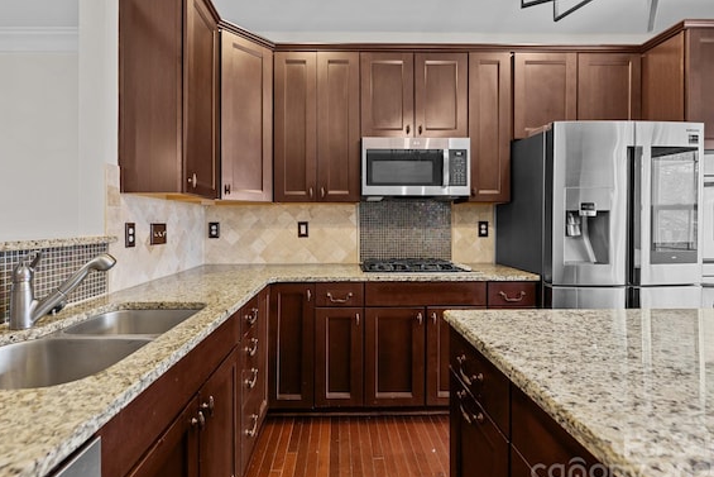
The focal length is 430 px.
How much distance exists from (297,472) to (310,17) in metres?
2.82

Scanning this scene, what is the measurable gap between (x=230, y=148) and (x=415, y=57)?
1375 millimetres

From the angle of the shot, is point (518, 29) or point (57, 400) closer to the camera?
point (57, 400)

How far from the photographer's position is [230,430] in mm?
1661

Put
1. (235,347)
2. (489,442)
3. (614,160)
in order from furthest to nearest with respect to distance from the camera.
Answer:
(614,160) > (235,347) > (489,442)

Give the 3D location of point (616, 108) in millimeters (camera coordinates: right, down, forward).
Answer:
(1776, -893, 2988)

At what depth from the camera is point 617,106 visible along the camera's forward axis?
299cm

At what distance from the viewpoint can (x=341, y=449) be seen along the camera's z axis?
2317 mm

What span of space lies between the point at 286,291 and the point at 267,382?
543 millimetres

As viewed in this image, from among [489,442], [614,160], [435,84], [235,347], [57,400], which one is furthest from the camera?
[435,84]

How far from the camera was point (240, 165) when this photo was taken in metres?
2.72

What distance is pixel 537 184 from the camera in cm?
262

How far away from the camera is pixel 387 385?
2676 mm

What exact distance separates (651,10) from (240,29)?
219 cm

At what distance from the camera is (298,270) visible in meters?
2.92

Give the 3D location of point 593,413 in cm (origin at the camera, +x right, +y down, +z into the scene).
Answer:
(37, 28, 69)

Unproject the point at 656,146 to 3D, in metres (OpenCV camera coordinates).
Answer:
(1.71, -0.53, 2.49)

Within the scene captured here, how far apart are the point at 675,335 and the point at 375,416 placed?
6.28 ft

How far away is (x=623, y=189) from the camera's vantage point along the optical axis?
248 cm

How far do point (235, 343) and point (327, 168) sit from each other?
4.90ft

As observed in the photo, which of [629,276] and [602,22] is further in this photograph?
[602,22]

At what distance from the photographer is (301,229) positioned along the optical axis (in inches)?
127
